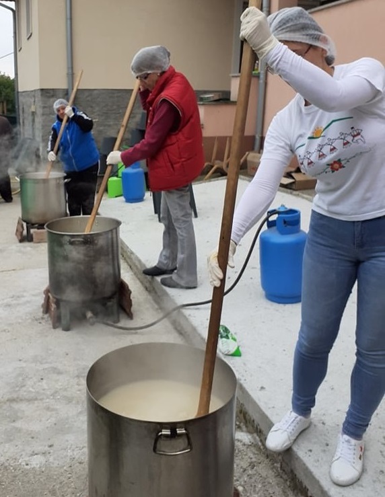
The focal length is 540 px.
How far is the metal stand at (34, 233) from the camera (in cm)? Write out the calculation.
Endpoints: (35, 223), (35, 242)
Real span ~ 21.3 cm
Apparent span = 242 - 223 = 19 px
Depth = focal length * real span / apparent span = 540 * 21.3 / 19 = 605.4 cm
